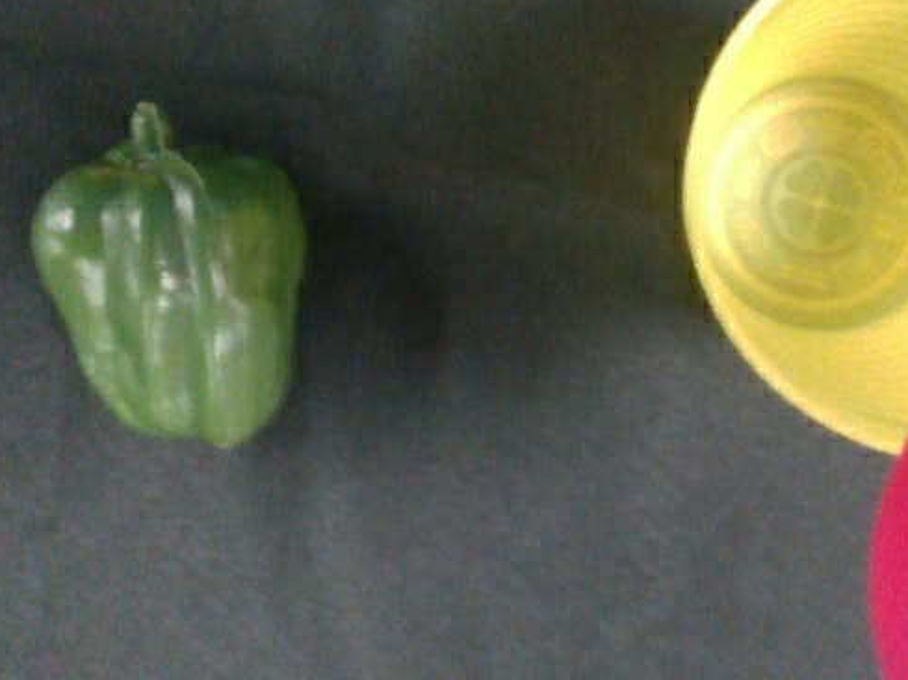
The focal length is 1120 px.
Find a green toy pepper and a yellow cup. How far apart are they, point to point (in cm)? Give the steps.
Green toy pepper: pixel (168, 251), depth ≈ 20.2 cm
Yellow cup: pixel (903, 179), depth ≈ 24.0 cm
Offset across the image ≈ 14.4 cm
Depth offset = 24.0 - 20.2 = 3.8 cm
Distance = √(offset across the image² + depth offset²) = √(14.4² + 3.8²) = 14.9 cm
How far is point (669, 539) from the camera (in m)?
0.242
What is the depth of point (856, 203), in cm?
24.1
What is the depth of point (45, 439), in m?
0.245
